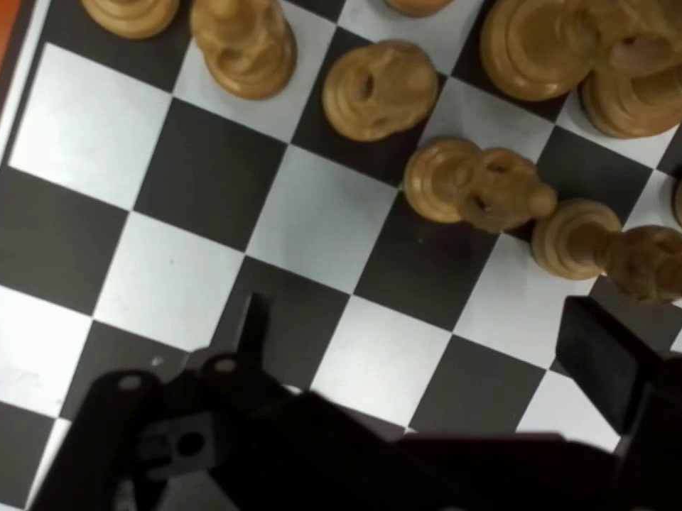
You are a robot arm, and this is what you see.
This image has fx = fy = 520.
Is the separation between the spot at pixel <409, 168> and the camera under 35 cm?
Yep.

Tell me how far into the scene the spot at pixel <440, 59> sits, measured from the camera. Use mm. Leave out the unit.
168

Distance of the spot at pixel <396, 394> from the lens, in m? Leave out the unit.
0.191

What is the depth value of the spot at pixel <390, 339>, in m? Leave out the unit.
0.186

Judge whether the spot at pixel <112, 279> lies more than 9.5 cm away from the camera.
Yep.

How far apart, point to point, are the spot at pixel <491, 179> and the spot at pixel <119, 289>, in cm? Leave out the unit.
12.4

